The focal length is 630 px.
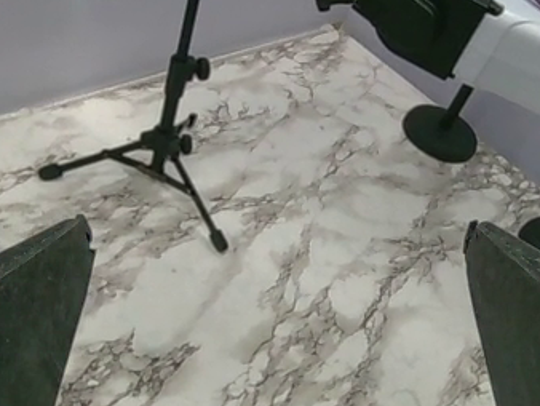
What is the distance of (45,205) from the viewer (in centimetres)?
61.5

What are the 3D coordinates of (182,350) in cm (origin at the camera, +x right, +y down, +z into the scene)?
(-7.4, 12.6, 55.1)

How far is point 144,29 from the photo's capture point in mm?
744

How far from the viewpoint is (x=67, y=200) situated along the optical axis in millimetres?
625

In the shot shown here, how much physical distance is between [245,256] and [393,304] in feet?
0.528

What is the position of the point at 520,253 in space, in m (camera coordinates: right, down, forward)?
(0.048, 0.010, 0.117)

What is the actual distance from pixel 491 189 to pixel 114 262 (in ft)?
1.659

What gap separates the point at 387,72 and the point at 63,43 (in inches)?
19.64

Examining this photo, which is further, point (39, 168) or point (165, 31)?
point (165, 31)

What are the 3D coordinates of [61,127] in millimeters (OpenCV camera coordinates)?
(-228, -84, 692)

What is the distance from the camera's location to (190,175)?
0.695 metres

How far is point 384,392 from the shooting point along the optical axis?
0.574 meters

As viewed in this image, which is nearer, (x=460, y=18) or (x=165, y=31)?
(x=460, y=18)

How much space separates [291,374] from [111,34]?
0.425m

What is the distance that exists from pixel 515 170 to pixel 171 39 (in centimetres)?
51.0

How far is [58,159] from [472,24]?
17.83 inches

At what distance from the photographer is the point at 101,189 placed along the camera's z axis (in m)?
0.646

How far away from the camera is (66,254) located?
0.459 feet

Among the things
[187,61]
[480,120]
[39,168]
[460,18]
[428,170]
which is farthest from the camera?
[480,120]

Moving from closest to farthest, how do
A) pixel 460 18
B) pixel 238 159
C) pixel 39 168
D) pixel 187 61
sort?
1. pixel 460 18
2. pixel 187 61
3. pixel 39 168
4. pixel 238 159

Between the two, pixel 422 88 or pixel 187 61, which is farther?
pixel 422 88

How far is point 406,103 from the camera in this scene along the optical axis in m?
0.918

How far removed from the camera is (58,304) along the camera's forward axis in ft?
0.445
